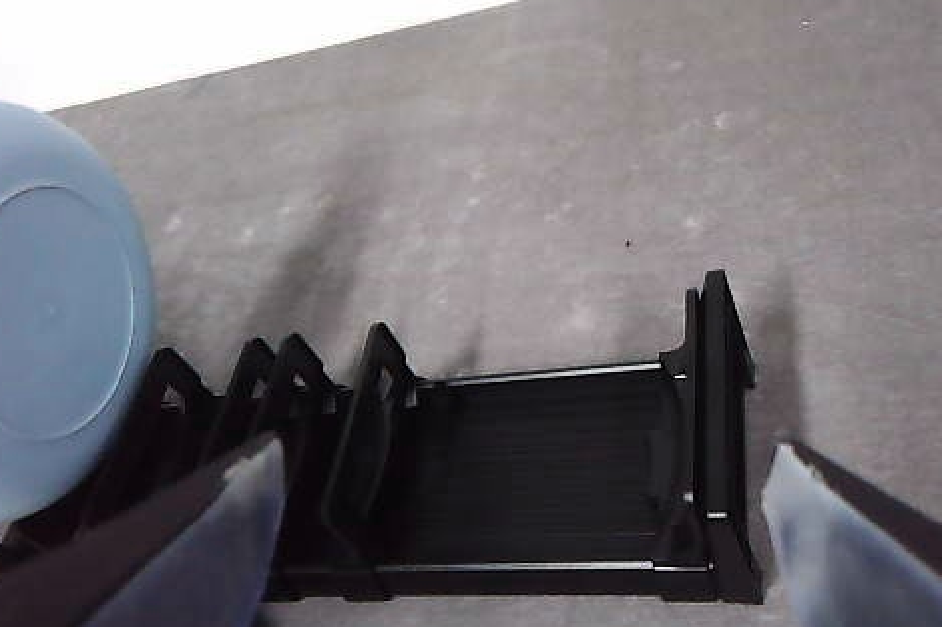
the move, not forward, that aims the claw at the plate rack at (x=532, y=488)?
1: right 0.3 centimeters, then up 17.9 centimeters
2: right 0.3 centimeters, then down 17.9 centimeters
2
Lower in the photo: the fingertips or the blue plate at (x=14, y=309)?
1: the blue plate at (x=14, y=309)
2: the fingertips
2
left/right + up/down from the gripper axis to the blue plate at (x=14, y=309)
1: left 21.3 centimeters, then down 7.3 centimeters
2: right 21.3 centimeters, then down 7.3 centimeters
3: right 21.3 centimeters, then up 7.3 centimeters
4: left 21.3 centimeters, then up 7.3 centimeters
1
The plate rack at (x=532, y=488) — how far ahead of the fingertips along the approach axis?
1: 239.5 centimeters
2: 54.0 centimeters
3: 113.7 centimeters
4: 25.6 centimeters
4
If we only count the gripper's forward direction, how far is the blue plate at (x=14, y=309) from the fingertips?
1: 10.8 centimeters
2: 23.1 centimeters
2
